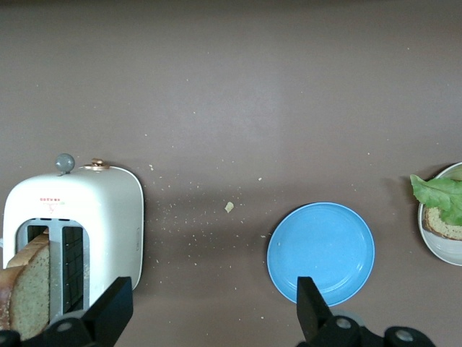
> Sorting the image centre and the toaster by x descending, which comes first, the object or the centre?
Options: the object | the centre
the centre
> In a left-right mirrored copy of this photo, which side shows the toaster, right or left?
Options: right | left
right
